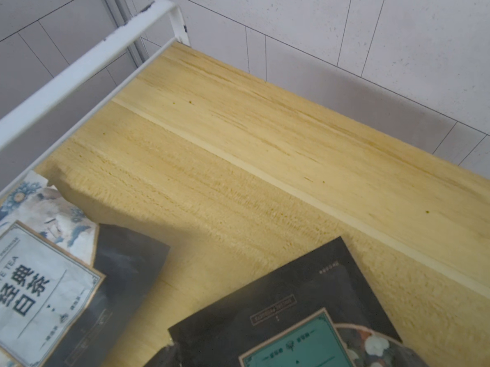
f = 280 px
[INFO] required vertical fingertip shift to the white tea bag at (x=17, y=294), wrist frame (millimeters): up 10
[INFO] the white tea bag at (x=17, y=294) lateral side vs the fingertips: left
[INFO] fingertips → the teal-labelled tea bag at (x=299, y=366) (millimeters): 5
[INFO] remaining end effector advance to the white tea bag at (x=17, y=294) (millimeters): 17
